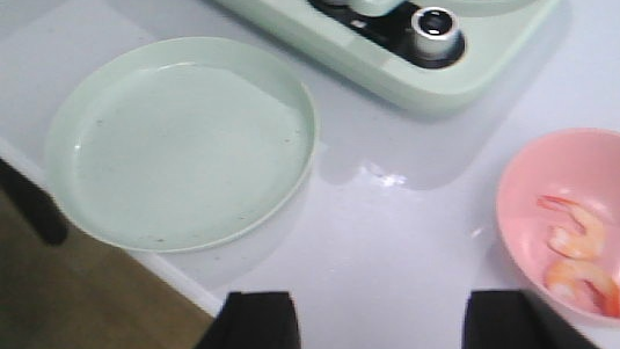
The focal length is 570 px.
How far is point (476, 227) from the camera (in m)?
0.403
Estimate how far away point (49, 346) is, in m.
1.079
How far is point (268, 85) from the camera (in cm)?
44.5
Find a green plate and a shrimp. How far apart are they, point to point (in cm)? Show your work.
Green plate: at (183, 140), depth ≈ 42.0 cm
Shrimp: at (568, 274), depth ≈ 37.1 cm
Gap across the image ≈ 27.9 cm
Depth gap = 42.0 − 37.1 = 4.9 cm
Total distance = √(gap across the image² + depth gap²) = √(27.9² + 4.9²) = 28.3 cm
